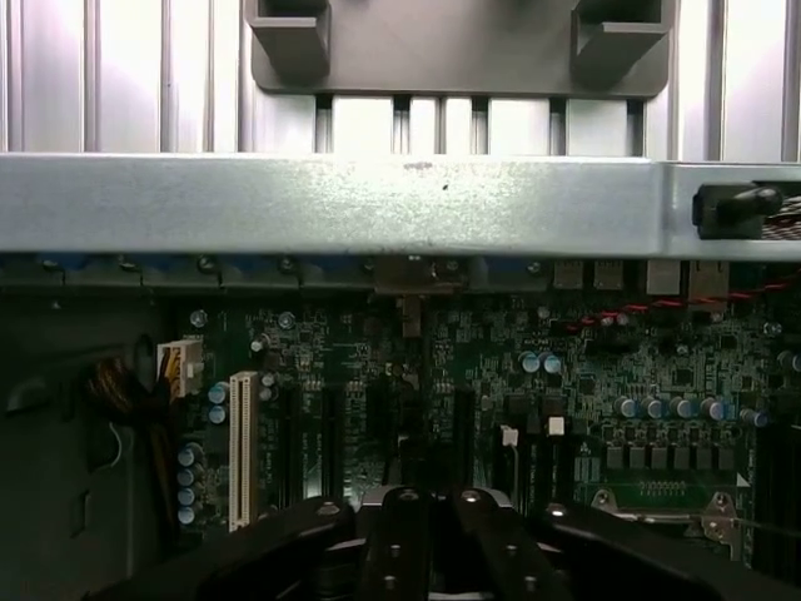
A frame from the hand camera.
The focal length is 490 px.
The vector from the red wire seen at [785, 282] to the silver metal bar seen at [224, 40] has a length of 29.8 centimetres.
